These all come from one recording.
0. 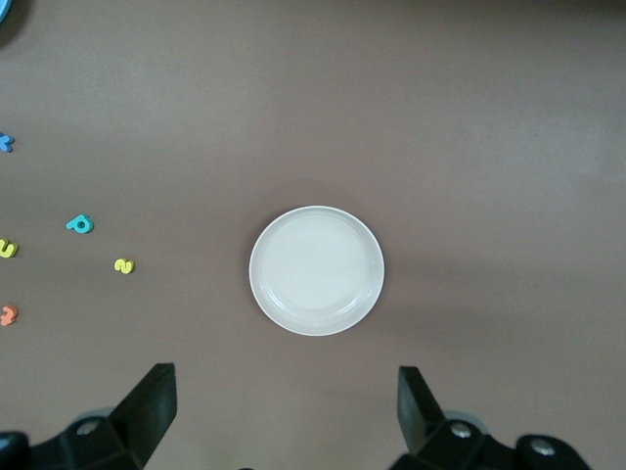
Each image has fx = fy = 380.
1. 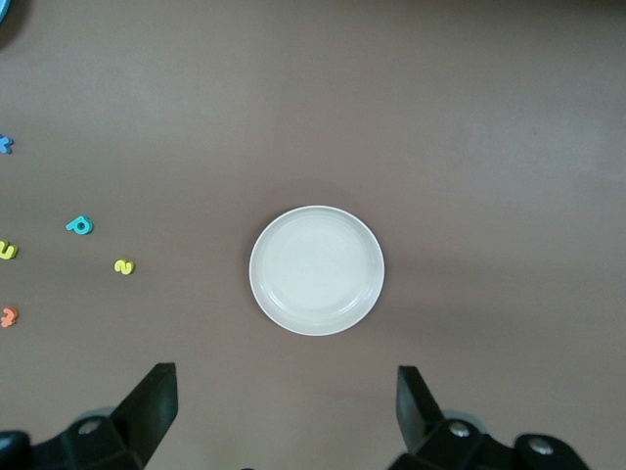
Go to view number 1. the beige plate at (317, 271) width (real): 0.201 m
